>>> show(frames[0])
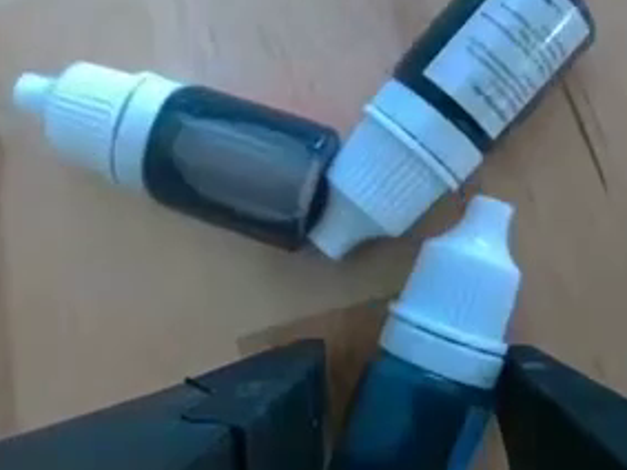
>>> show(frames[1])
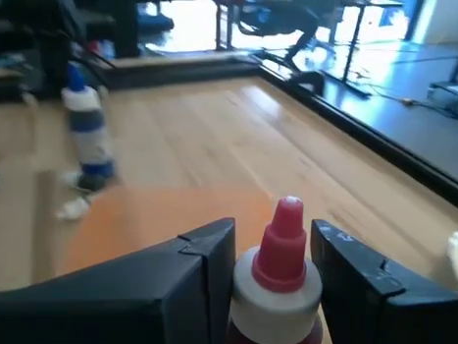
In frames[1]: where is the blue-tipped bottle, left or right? left
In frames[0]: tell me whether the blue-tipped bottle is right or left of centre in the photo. right
